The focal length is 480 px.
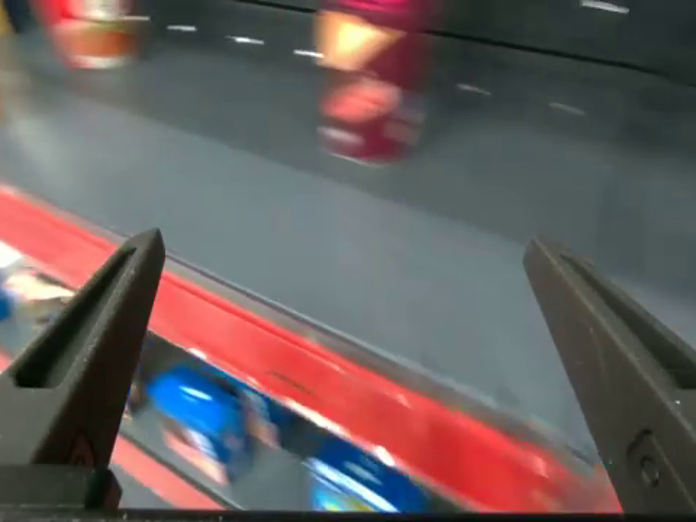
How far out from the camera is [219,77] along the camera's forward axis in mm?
494

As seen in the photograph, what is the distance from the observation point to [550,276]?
115mm

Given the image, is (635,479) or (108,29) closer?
(635,479)

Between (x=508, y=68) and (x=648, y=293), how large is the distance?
0.243 meters

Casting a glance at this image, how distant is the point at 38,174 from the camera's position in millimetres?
357

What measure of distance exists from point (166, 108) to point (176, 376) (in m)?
0.290

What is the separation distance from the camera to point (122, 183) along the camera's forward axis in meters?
0.352

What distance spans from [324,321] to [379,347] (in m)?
0.034

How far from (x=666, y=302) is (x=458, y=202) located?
5.44 inches

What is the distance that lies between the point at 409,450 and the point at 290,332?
0.089 m

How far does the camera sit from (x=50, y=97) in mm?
452

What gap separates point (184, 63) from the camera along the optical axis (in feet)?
1.673

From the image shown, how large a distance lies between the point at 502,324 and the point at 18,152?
0.398 metres

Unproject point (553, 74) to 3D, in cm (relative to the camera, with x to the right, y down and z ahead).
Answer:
(18.0, -16.4, 43.0)

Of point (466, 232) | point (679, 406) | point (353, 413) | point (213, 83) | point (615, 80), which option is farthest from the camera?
point (213, 83)

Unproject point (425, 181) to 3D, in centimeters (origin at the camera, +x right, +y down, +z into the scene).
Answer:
(5.8, -6.0, 36.4)

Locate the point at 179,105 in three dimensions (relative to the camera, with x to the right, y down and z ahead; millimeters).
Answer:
(-164, -151, 448)

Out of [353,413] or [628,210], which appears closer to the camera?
[353,413]

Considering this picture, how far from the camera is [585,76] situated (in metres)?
0.422

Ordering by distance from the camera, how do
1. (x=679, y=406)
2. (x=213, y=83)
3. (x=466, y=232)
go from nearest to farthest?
(x=679, y=406) < (x=466, y=232) < (x=213, y=83)

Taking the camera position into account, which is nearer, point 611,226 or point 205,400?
point 611,226

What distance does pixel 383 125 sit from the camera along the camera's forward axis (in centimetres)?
35.2

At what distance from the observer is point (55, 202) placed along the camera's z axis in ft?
1.093
